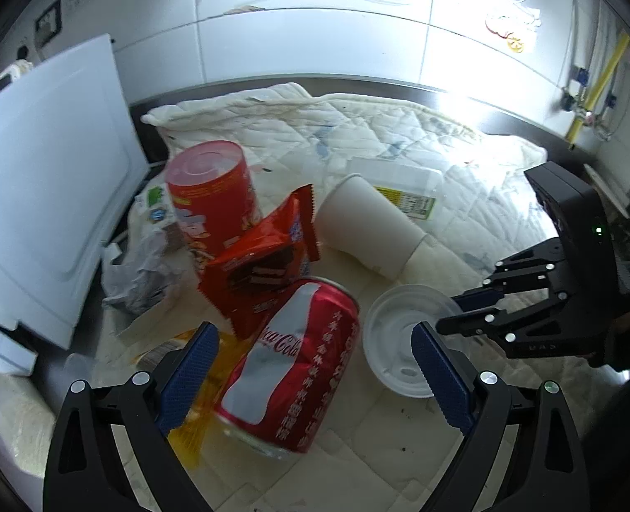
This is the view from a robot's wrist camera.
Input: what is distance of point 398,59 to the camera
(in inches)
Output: 11.0 in.
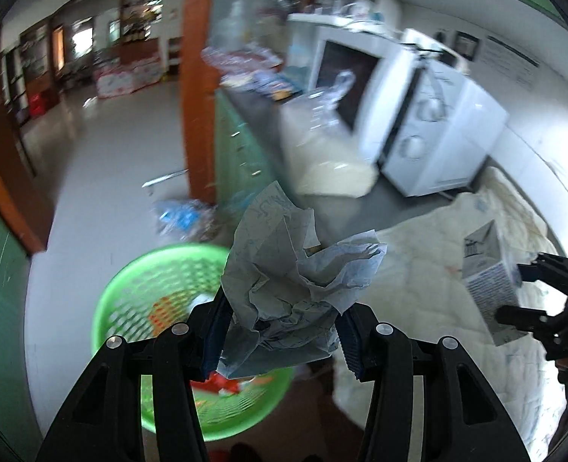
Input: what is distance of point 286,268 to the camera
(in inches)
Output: 3.8 in.
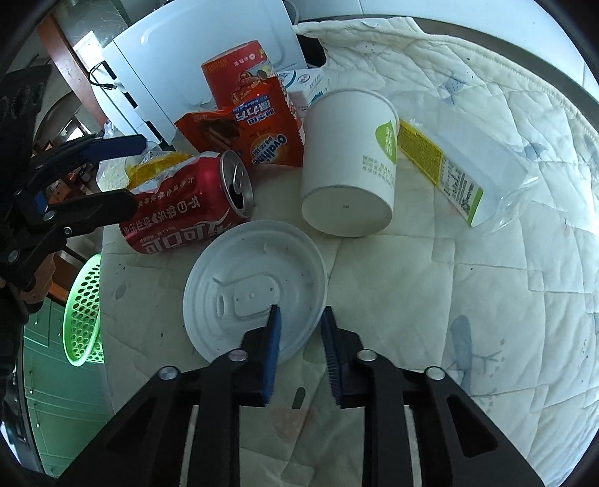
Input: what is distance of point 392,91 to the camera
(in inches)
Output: 9.0 in.
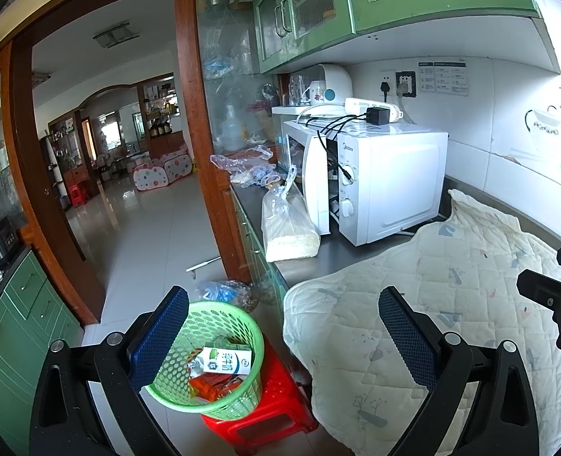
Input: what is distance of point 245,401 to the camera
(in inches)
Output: 15.2 in.
